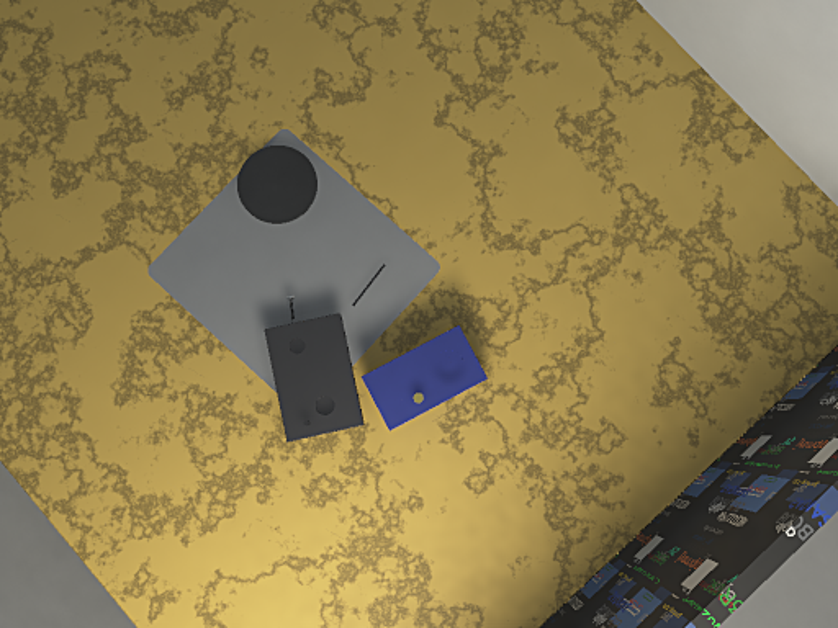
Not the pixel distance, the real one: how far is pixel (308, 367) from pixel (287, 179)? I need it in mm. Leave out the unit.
237

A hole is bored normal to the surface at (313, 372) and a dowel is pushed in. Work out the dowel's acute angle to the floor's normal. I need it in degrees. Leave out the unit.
0

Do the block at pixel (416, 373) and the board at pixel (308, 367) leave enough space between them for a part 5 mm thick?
yes

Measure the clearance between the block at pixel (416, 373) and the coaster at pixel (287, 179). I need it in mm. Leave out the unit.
213

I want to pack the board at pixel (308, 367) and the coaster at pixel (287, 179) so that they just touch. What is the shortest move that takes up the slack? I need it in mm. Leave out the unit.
127

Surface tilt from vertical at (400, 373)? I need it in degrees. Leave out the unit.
90

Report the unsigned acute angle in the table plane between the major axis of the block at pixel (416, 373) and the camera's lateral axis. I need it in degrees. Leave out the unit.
28

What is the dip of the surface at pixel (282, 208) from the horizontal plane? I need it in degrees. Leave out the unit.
0

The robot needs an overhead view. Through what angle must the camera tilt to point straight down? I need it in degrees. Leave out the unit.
7

